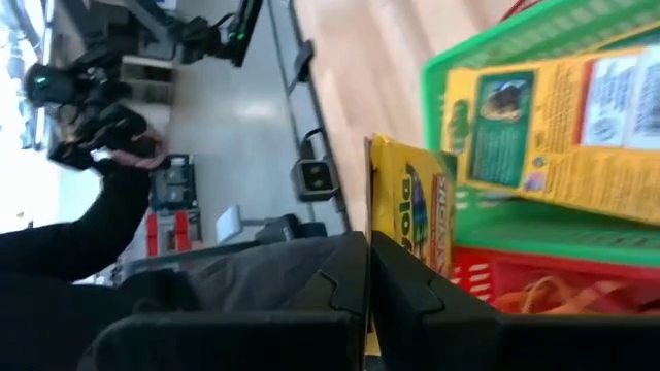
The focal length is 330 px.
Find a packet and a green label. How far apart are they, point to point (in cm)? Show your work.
Packet: pixel (551, 125), depth ≈ 15.6 cm
Green label: pixel (502, 113), depth ≈ 17.4 cm
Offset across the image ≈ 1.7 cm
Depth offset = 17.4 - 15.6 = 1.8 cm
Total distance = √(offset across the image² + depth offset²) = √(1.7² + 1.8²) = 2.5 cm
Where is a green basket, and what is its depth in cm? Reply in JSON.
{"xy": [512, 225], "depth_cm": 18.6}
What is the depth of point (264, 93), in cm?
300.7
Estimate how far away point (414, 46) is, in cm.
29.3
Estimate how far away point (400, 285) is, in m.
0.068
